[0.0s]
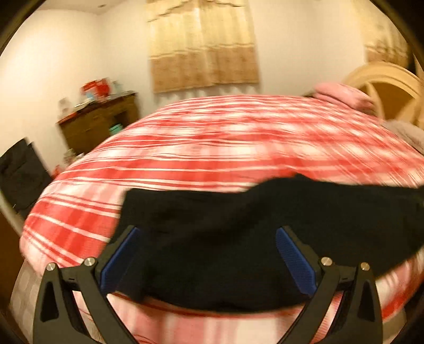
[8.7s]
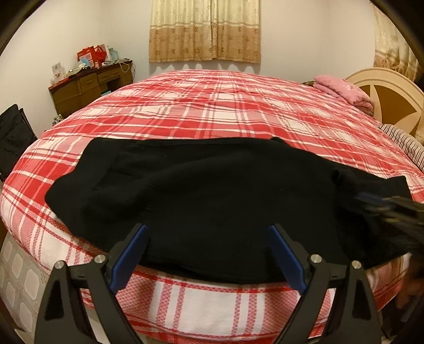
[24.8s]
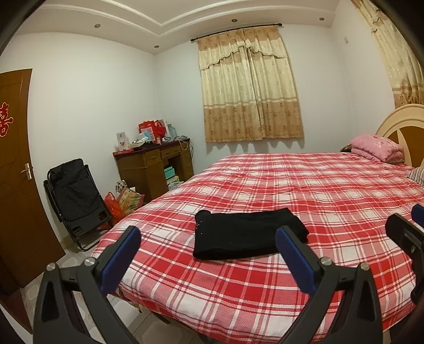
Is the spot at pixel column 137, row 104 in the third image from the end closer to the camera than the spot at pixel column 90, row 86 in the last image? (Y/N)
N.

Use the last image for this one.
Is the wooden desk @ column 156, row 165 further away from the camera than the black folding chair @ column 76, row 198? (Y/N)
Y.

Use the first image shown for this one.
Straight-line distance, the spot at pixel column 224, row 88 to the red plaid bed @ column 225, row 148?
2.124 meters.

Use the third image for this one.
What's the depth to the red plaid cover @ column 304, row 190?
0.617 meters.

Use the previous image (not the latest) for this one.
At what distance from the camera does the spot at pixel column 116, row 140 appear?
0.182 meters.

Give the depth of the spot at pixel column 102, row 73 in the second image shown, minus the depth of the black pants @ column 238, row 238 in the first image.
1.172 meters.

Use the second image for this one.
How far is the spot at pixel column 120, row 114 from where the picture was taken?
0.302 meters.

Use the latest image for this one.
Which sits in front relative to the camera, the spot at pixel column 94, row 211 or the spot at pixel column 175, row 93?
The spot at pixel column 94, row 211.

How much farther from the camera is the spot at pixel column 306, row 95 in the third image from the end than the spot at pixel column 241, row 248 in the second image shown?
1.432 meters.

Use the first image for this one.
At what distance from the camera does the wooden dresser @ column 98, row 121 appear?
1.478 meters.

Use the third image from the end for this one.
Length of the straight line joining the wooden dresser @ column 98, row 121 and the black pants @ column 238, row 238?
1.979 meters.

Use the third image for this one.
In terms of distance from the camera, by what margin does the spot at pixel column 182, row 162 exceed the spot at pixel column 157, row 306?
2.329 meters.

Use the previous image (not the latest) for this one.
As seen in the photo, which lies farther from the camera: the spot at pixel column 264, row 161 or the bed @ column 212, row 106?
The bed @ column 212, row 106.

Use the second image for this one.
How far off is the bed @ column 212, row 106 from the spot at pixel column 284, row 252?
0.351 meters.

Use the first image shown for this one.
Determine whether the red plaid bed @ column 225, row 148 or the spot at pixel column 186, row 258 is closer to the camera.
The spot at pixel column 186, row 258.

